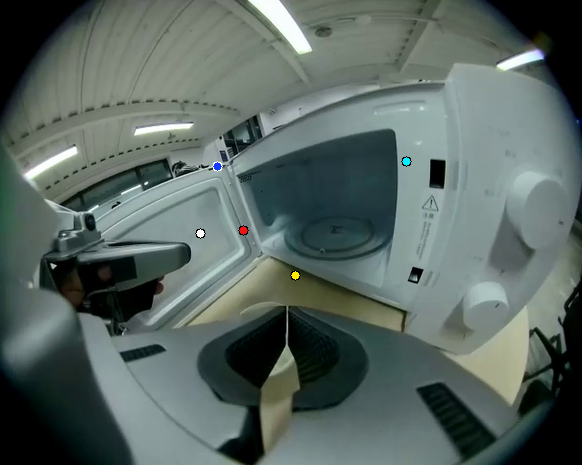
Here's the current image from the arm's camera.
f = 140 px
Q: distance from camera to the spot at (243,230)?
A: about 31.9 cm
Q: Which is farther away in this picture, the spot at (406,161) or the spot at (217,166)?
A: the spot at (217,166)
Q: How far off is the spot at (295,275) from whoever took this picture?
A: about 29.2 cm
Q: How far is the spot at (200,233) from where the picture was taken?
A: about 25.5 cm
